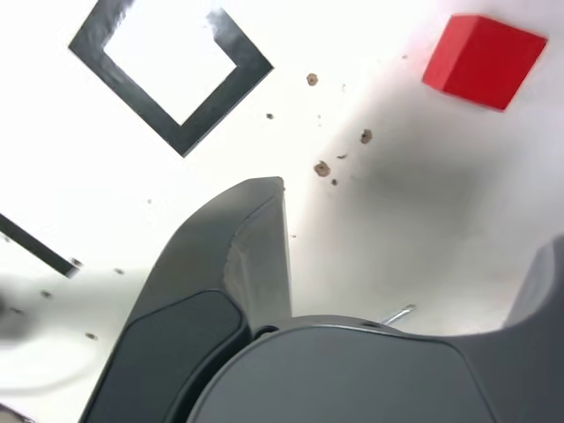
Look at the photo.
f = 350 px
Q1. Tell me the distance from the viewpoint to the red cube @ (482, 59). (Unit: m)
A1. 0.183 m

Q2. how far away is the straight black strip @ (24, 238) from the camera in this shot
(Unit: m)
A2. 0.319 m

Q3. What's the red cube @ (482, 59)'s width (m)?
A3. 0.052 m

